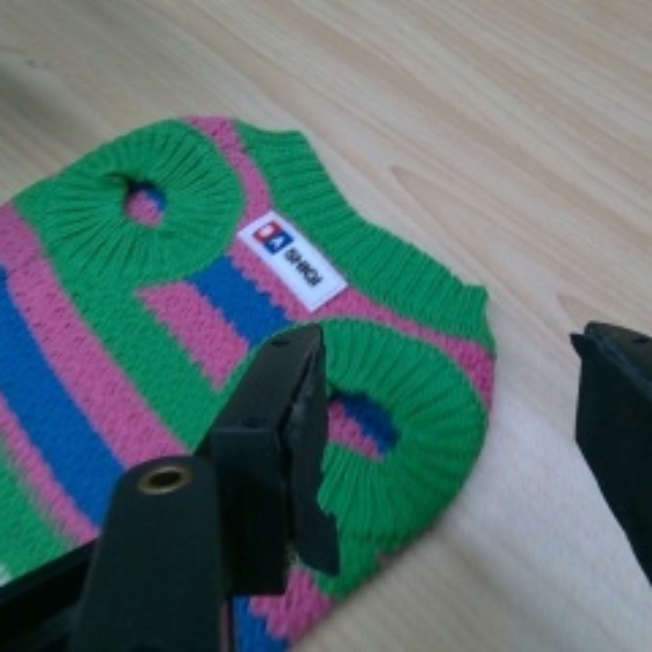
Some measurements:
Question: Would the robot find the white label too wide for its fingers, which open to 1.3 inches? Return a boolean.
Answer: False

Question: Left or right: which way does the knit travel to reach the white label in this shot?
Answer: right

